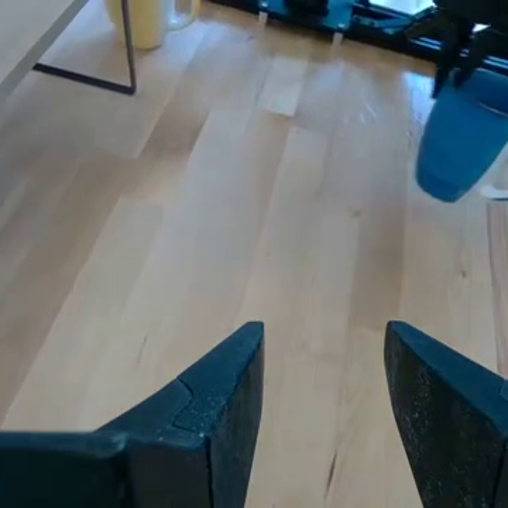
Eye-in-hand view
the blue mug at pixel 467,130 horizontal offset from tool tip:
16.0 cm right
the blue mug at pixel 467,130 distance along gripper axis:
33.5 cm
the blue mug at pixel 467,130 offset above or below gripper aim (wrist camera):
2.4 cm up
